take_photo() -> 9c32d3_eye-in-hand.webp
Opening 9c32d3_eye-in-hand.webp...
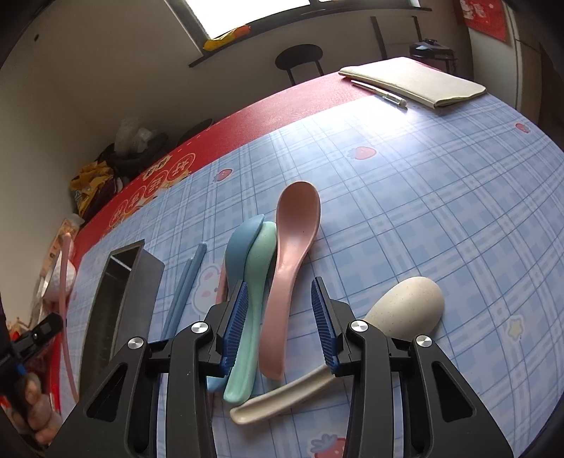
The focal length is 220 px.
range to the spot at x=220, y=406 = 11.5 centimetres
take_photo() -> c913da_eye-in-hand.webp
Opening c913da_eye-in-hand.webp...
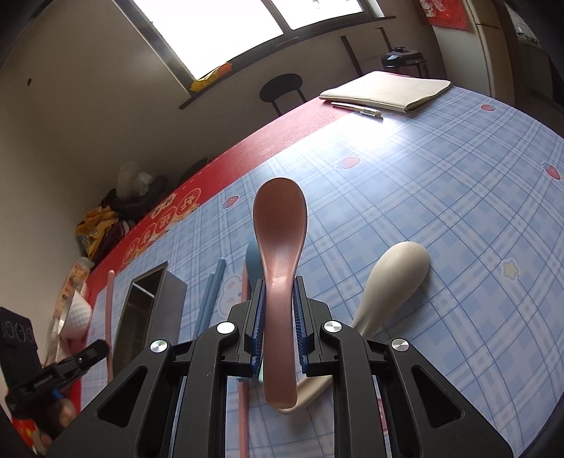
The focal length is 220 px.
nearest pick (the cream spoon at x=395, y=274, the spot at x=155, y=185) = The cream spoon at x=395, y=274
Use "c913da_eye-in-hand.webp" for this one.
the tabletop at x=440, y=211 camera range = 14.4 centimetres
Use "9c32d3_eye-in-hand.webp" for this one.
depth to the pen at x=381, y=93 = 25.2 centimetres
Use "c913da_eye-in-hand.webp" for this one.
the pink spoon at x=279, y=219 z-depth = 14.3 centimetres
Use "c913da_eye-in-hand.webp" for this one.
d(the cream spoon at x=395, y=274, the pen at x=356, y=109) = 32.1 centimetres
